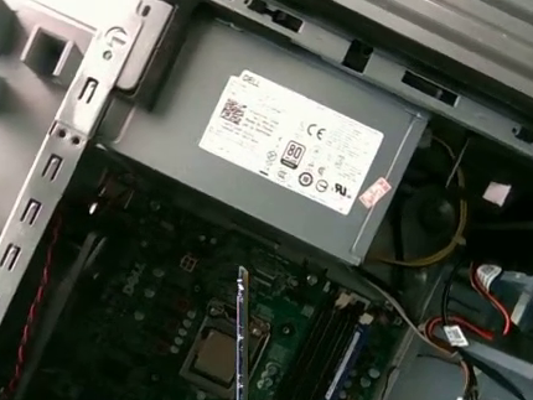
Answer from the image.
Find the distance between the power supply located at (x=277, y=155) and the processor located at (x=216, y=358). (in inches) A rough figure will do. 7 in
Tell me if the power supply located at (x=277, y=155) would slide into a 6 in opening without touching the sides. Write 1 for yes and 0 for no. 1
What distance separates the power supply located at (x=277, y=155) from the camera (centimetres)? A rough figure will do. 23 cm
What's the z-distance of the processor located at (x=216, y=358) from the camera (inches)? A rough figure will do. 15 in
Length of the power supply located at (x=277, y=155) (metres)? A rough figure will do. 0.12 m
